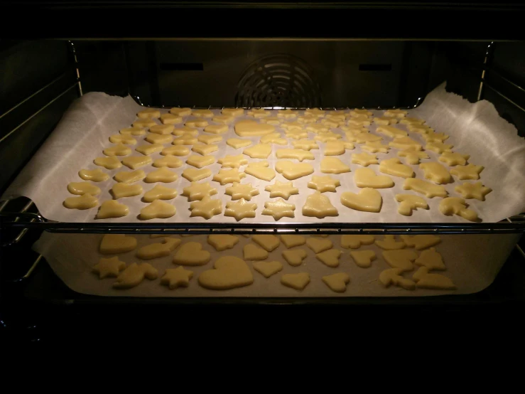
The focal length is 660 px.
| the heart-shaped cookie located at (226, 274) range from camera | 71 cm. |
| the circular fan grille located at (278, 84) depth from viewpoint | 98 cm. |
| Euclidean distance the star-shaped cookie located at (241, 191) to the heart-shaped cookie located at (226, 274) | 13 cm. |
